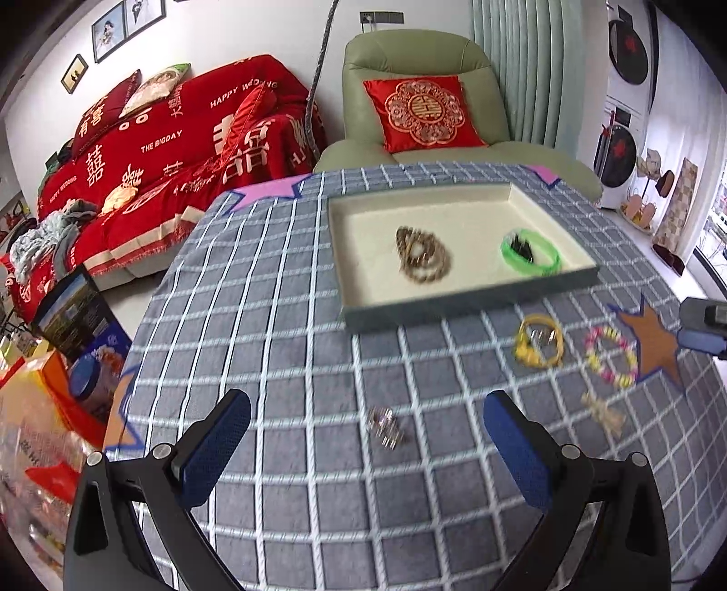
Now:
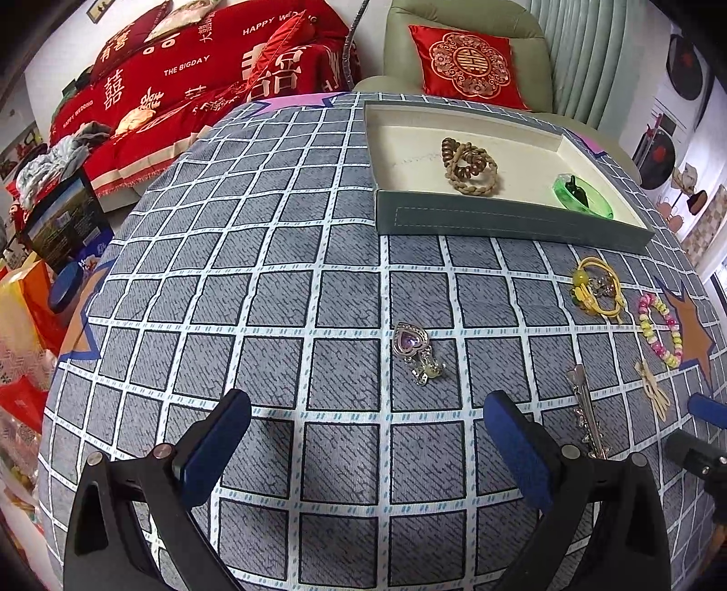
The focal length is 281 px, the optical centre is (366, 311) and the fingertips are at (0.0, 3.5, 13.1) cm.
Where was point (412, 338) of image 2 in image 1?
[381, 417]
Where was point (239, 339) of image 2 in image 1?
[260, 430]
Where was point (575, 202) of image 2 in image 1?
[519, 261]
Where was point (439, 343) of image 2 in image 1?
[401, 418]
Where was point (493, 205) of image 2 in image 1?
[439, 299]
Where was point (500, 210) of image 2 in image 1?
[447, 300]
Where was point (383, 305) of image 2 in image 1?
[358, 395]
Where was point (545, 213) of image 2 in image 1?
[486, 291]
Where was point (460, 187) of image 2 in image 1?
[413, 277]
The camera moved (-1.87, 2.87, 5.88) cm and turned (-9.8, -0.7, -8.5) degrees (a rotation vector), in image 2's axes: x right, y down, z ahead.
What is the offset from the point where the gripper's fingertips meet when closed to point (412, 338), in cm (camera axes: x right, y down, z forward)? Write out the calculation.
In image 1: (381, 417)
Lens distortion: small
Corrected for the turn = (381, 417) rotated by (9.8, 0.7, 8.5) degrees = (372, 366)
Shift in x = 372 - 412 = -40 px
Pixels from centre = 372 - 366 = 6 px
Depth = (focal length * move right - pixels from centre * move ahead) / shift = (281 * (-1.87) - 6 * 5.88) / (-40) = (-525.47 - 35.28) / (-40) = -560.75 / (-40) = 14.0 cm
Right of the camera = (x - centre x) * depth / focal length = (412 - 366) * 14.0 / 281 = 2.3 cm
Down from the camera = (y - centre y) * depth / focal length = (338 - 311) * 14.0 / 281 = 1.3 cm
Offset = (right, down, depth) - fingertips = (2.3, 1.3, 14.0) - (0.0, 3.5, 13.1) = (2.3, -2.2, 0.9) cm
Is that point where the fingertips would close? no
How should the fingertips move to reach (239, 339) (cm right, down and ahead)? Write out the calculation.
In image 1: (260, 430)
Lens distortion: too large to triangulate
Depth: about 14.0 cm
Right of the camera: about -6.9 cm
Down from the camera: about 1.5 cm
Offset = (right, down, depth) - fingertips = (-6.9, 1.5, 14.0) - (0.0, 3.5, 13.1) = (-6.9, -2.0, 0.9) cm
Is that point where the fingertips would close? no
